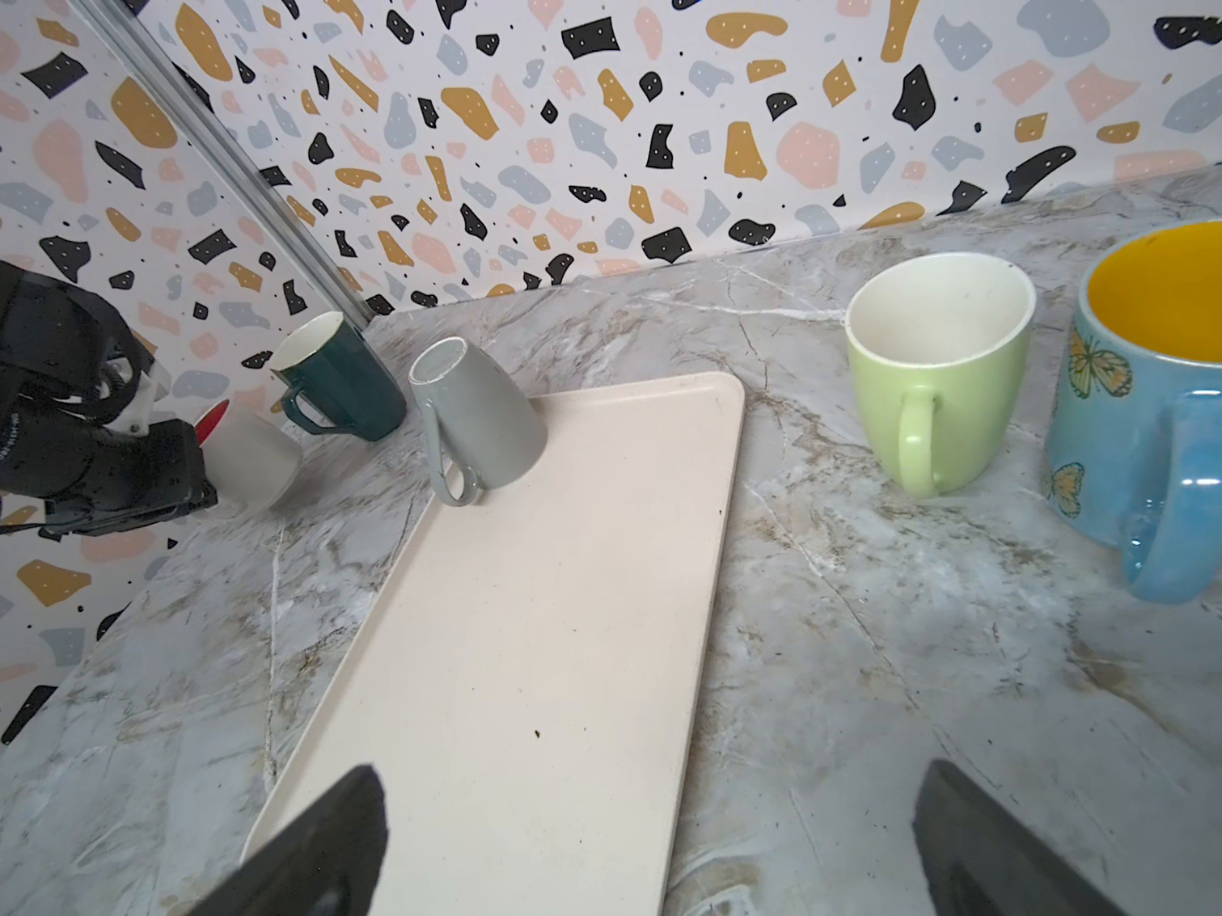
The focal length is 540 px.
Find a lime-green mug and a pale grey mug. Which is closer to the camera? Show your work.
Lime-green mug: pixel (940, 314), depth: about 29.6 cm
Pale grey mug: pixel (482, 419), depth: about 42.3 cm
Comparison: 29.6 < 42.3
Answer: lime-green mug
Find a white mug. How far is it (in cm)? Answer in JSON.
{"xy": [251, 453], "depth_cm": 51.7}
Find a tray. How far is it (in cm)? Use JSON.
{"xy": [509, 695], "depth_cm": 33.9}
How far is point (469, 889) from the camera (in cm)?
27.9
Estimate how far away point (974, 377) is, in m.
0.242
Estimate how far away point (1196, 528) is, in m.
0.182
